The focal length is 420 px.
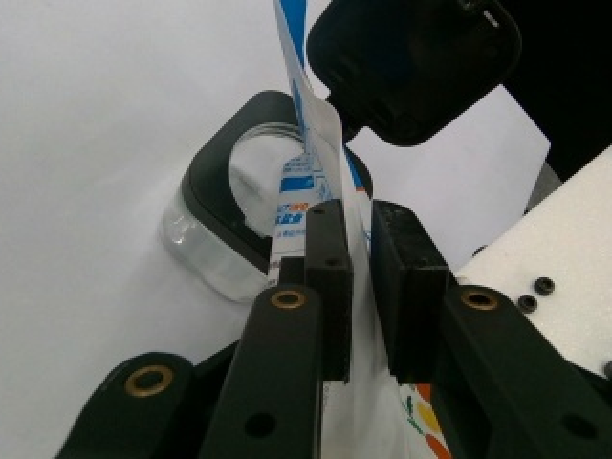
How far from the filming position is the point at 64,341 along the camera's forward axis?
0.196 metres

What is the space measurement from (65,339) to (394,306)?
0.583ft

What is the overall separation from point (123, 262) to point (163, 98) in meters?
0.105

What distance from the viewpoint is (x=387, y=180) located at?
0.321 m

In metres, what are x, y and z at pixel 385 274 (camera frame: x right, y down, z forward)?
(0.018, 0.010, 0.091)

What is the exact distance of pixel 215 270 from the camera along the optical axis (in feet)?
0.770

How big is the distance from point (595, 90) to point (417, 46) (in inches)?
34.24

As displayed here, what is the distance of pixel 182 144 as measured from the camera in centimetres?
25.2

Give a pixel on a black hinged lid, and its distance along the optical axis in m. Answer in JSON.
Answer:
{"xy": [417, 64], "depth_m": 0.174}

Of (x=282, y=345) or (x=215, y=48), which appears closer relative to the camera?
(x=282, y=345)

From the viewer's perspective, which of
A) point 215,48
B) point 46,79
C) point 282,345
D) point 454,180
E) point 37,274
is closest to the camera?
point 282,345

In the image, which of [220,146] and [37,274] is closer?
[220,146]

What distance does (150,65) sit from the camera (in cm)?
25.7

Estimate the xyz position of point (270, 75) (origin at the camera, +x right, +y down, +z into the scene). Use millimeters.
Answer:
(-25, -110, 298)

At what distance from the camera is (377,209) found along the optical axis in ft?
0.360

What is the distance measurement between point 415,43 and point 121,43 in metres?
0.181

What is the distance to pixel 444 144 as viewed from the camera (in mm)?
364

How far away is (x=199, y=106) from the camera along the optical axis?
26.5 centimetres
